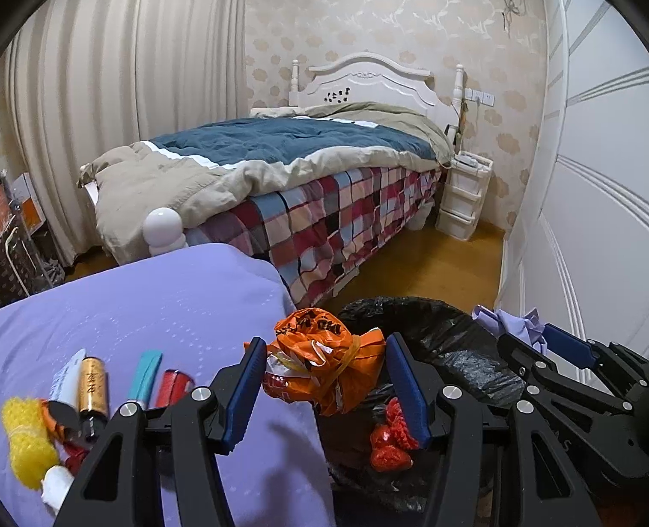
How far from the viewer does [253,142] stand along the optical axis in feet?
2.299

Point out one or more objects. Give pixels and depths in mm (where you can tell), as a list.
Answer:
- yellow mesh [26, 438]
- bed [278, 178]: 501 mm
- crumpled orange plastic bag [322, 357]: 101 mm
- white tube [67, 380]
- teal strip [144, 374]: 149 mm
- gold battery [93, 385]

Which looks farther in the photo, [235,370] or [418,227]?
[418,227]

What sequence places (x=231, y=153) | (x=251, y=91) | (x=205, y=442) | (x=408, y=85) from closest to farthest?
(x=205, y=442) → (x=231, y=153) → (x=408, y=85) → (x=251, y=91)

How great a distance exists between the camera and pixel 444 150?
138.0 centimetres

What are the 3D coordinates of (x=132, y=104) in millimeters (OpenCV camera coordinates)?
(-1301, -1108, 1174)

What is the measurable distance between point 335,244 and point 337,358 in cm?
65.7

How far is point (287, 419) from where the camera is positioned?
0.148m

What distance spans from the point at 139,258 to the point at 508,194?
213.5 centimetres

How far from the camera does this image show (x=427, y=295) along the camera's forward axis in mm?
1199

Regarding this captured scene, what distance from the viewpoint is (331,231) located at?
2.376 ft

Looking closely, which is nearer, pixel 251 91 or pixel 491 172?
pixel 491 172

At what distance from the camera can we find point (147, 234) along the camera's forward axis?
290mm

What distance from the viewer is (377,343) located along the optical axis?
0.113 m

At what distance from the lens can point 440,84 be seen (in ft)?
4.818

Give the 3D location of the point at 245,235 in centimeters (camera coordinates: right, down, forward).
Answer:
(-14.6, -5.3, 46.7)

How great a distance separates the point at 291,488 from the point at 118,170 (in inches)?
33.66

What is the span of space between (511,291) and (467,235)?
0.826m
